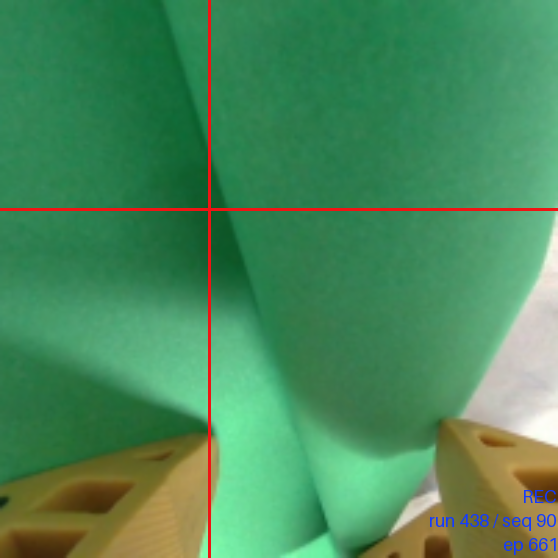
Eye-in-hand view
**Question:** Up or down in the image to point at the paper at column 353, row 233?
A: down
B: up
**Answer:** B: up

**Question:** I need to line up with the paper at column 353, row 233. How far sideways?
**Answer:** right: 0.6 centimetres

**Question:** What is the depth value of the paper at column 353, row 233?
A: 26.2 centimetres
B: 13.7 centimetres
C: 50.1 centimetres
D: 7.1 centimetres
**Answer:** D: 7.1 centimetres

